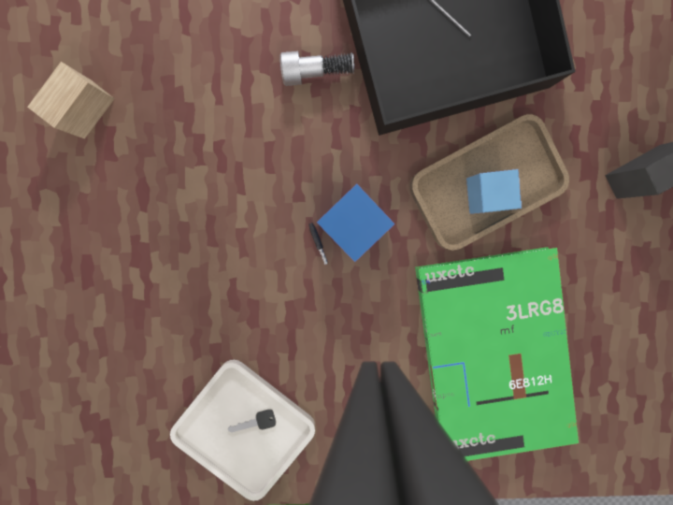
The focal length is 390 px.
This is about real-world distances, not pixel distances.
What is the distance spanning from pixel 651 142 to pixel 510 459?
0.387m

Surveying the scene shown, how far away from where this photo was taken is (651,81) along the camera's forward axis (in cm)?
42.2

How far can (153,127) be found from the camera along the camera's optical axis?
41.4 centimetres

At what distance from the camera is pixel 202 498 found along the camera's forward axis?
44.2 centimetres

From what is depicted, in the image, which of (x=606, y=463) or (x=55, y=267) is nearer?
(x=55, y=267)

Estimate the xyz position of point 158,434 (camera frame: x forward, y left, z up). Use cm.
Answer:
(43.6, 20.0, -20.4)

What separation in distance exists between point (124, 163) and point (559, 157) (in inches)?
18.21

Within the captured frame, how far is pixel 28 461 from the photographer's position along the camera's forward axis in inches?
17.12

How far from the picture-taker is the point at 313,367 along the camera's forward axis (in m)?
0.435

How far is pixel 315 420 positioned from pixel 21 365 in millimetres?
330

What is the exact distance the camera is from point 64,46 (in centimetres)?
40.7

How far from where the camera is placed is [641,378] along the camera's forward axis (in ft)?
1.454

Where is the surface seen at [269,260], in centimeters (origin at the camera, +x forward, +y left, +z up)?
(42.6, 7.3, -0.9)

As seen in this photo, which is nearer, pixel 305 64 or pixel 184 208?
pixel 305 64

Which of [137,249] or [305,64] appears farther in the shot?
[137,249]

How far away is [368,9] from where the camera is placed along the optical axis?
408mm

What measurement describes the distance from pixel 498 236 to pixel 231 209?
29.5 cm

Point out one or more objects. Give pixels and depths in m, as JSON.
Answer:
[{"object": "cube", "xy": [355, 223], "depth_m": 0.372}, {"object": "bolt", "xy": [312, 66], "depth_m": 0.390}, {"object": "key", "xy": [258, 421], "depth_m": 0.431}, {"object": "tray", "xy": [487, 154], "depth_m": 0.420}, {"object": "plug", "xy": [317, 241], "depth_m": 0.418}, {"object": "book", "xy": [498, 353], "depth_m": 0.420}]
